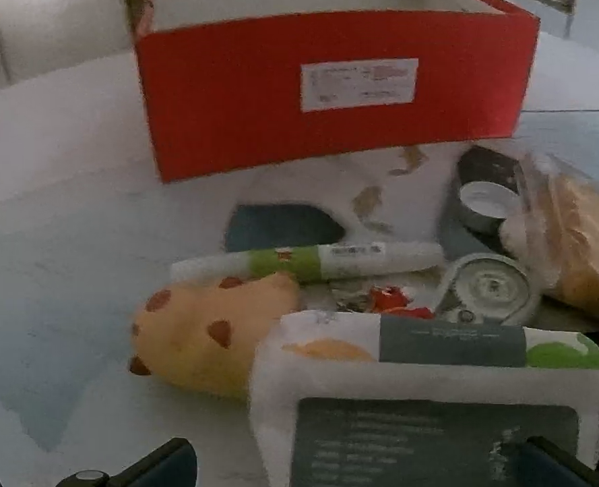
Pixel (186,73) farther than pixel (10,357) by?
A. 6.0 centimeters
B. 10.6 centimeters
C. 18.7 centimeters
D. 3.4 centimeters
A
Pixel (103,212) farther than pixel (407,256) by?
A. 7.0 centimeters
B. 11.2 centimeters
A
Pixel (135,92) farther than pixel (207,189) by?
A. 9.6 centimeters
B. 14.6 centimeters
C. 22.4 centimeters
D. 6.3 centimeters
B
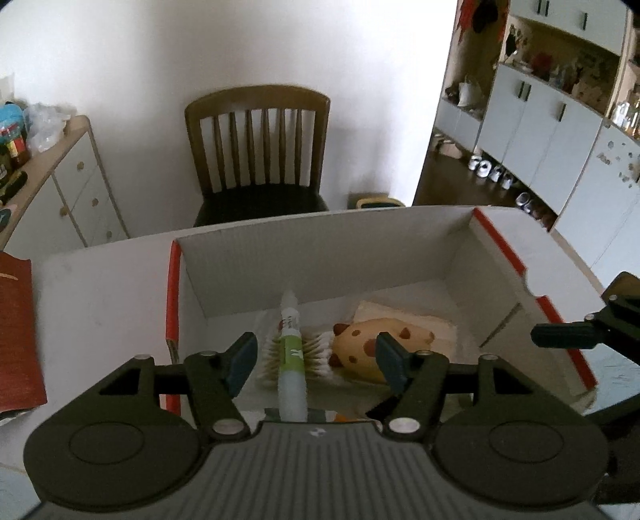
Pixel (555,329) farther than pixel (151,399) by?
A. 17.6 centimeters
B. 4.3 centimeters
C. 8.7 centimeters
C
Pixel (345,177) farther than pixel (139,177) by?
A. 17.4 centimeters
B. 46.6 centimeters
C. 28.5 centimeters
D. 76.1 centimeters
C
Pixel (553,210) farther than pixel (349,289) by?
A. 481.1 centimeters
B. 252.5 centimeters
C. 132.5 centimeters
C
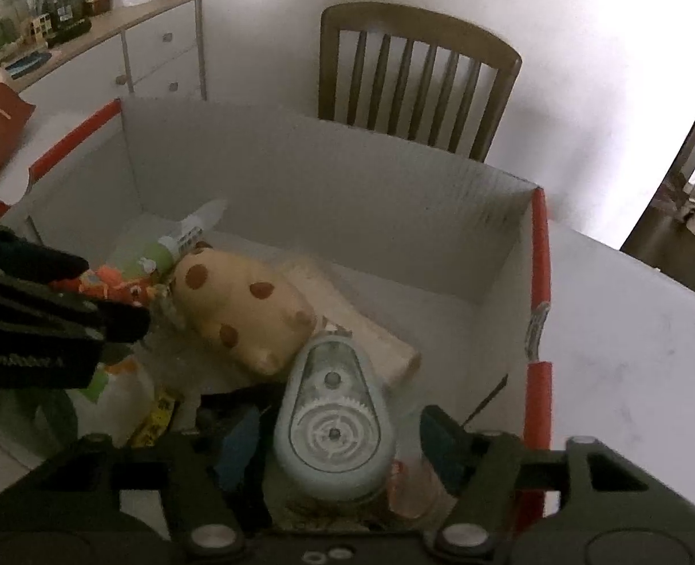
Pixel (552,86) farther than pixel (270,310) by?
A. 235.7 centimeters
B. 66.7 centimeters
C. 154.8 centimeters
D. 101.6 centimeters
B
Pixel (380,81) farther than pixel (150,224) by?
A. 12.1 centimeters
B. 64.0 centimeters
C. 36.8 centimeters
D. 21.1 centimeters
B
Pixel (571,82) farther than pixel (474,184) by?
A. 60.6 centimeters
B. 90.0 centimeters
A
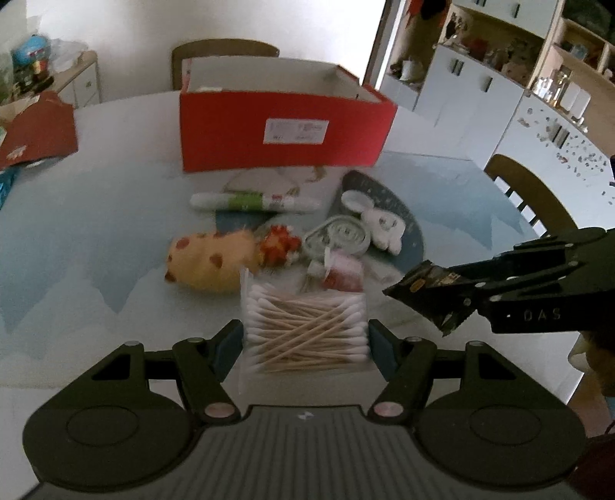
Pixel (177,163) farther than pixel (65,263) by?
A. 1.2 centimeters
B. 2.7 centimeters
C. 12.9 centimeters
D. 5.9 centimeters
C
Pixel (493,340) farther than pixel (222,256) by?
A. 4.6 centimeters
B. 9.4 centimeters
A
